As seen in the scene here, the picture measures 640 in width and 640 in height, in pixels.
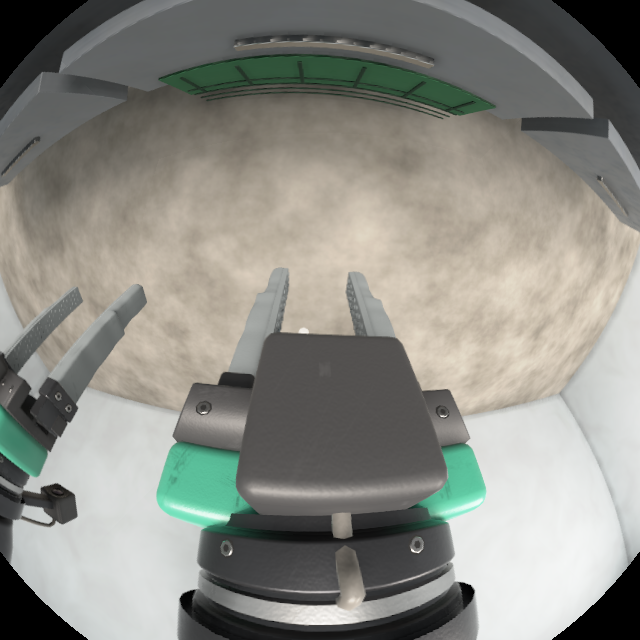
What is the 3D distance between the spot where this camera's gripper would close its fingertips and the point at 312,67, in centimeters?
41.9

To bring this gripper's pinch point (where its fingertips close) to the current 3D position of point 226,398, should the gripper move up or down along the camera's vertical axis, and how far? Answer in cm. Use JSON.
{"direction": "down", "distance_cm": 5.0}

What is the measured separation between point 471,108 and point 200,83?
1.797 feet

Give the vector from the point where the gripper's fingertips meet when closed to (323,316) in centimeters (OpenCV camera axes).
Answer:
(1.3, 1.6, 65.5)

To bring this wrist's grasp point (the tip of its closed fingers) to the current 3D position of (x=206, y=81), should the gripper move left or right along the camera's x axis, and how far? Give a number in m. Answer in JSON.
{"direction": "left", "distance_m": 0.220}

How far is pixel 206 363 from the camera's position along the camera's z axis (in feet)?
3.126

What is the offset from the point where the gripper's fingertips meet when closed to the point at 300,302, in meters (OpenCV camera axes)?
(-0.063, -0.030, 0.621)

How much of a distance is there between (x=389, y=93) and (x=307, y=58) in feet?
0.702

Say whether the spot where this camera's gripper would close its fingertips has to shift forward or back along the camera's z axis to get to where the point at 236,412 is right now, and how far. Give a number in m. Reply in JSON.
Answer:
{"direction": "back", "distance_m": 0.110}

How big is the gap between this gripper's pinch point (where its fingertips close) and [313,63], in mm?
406

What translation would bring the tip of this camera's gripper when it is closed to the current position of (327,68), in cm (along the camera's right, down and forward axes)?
(1.4, -41.1, 8.1)

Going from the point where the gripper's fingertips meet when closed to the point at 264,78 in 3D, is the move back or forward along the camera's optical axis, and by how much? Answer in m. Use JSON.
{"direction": "forward", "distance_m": 0.119}

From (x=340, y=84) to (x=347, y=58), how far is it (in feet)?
0.433

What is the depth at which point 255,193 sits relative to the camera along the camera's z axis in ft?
1.896

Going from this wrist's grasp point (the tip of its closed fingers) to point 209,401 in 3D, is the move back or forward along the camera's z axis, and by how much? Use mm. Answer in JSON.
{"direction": "back", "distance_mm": 108}

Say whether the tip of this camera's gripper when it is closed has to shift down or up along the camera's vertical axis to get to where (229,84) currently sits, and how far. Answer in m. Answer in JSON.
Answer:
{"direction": "up", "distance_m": 0.461}

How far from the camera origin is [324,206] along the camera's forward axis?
1.994 ft

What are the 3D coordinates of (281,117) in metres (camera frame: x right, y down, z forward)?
(-0.100, -0.526, 0.455)

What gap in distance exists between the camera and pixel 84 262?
2.079 ft

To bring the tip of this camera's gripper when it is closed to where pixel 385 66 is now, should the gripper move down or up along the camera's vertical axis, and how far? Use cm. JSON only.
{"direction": "up", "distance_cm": 37.9}
